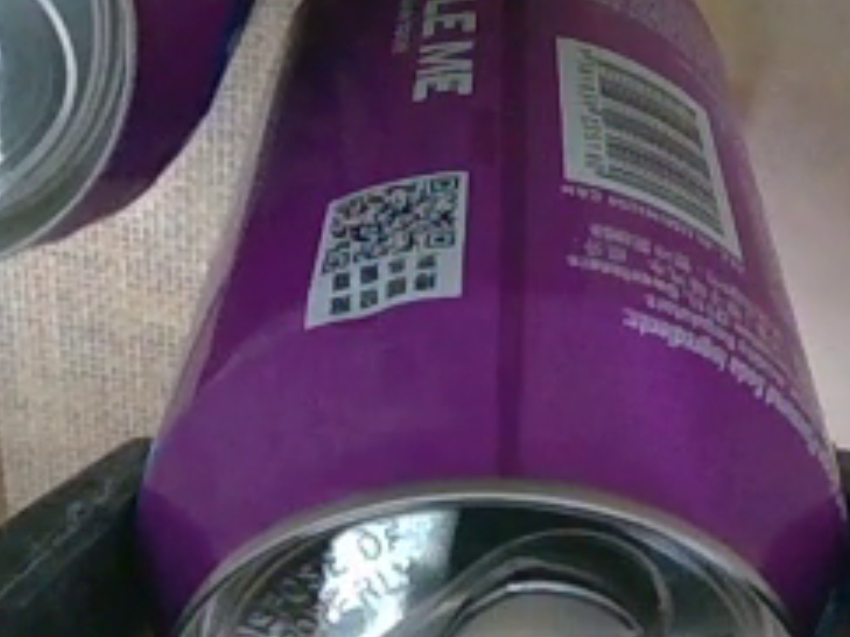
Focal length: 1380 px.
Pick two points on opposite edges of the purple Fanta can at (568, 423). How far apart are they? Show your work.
Physical size ~ 5.7 cm
Edges: (154, 447), (818, 409)
Apparent size = sqrt((818 - 154)**2 + (447 - 409)**2) = 665 px
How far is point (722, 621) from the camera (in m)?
0.11
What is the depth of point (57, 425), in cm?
27.6
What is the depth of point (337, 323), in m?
0.11
